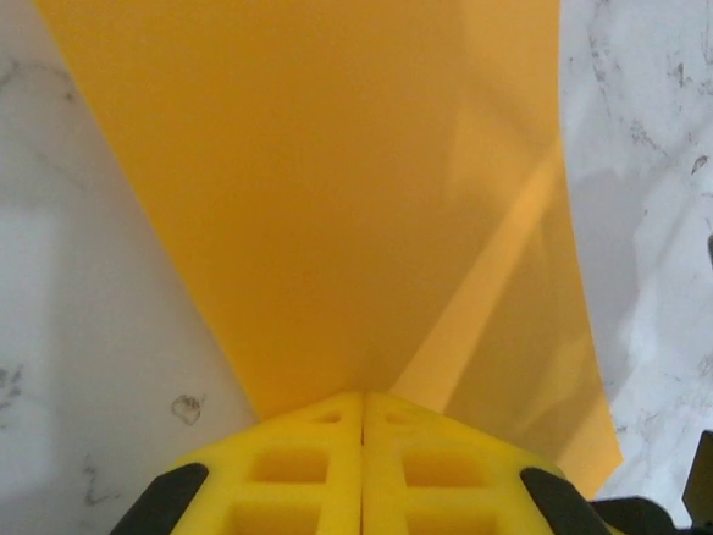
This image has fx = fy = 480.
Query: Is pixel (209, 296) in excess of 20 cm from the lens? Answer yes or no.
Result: No
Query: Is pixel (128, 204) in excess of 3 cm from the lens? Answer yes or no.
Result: Yes
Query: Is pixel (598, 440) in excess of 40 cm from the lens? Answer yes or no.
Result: No
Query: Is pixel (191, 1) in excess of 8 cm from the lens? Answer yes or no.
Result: No
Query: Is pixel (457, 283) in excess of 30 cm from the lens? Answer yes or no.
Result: No
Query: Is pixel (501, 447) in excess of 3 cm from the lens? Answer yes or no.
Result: Yes
